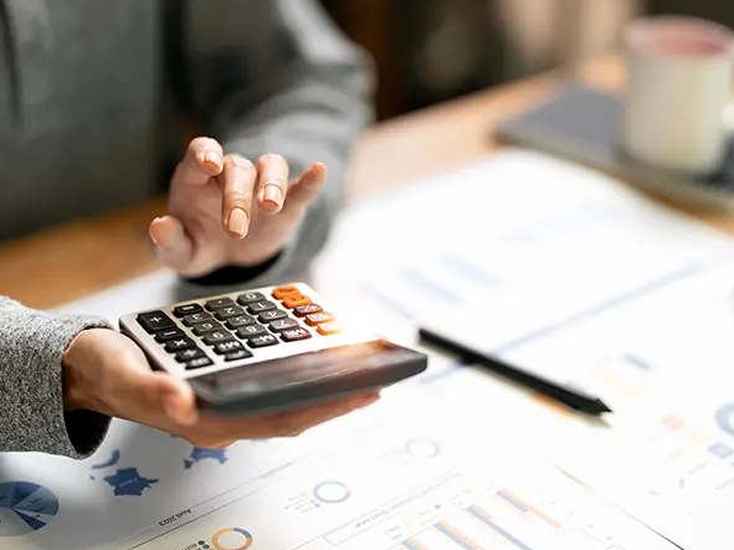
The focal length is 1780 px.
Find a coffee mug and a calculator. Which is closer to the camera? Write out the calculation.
Coffee mug: pixel (687, 92), depth ~ 112.2 cm
Calculator: pixel (267, 350), depth ~ 82.0 cm
Compare the depths: 82.0 < 112.2
Closer to the camera: calculator
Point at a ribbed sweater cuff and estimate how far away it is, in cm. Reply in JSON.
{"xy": [16, 383], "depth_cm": 83.0}
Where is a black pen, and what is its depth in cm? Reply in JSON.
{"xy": [519, 375], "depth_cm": 92.2}
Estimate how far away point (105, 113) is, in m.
1.155
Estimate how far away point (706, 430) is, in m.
0.893
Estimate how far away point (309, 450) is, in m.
0.868
